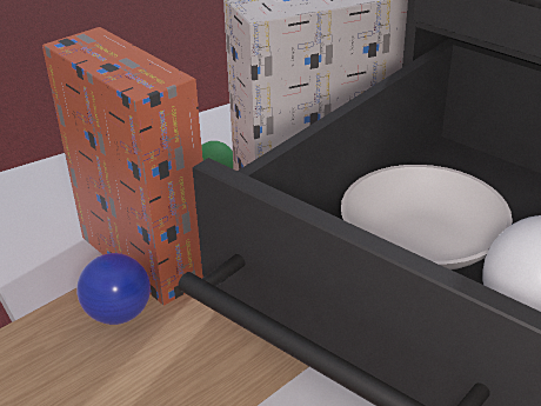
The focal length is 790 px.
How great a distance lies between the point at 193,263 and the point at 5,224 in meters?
0.254

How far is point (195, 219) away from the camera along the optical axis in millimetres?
764

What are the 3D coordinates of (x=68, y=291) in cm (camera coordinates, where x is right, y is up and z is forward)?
(-20.4, -9.0, 81.1)

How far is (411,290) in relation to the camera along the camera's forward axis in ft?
1.127

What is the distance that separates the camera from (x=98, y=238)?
0.844 m

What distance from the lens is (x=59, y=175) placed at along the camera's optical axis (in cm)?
98.7

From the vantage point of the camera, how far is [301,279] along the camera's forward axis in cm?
39.2

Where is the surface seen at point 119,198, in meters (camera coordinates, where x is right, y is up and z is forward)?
(-0.143, 0.004, 0.760)

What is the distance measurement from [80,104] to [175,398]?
280 mm

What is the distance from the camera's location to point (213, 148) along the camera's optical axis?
3.074 ft

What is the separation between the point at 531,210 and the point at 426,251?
9.3 cm

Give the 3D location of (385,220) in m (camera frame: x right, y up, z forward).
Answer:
(0.075, -0.012, 0.517)

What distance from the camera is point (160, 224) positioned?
735 mm

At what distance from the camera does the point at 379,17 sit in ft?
2.082

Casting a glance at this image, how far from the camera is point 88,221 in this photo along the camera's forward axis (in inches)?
33.25
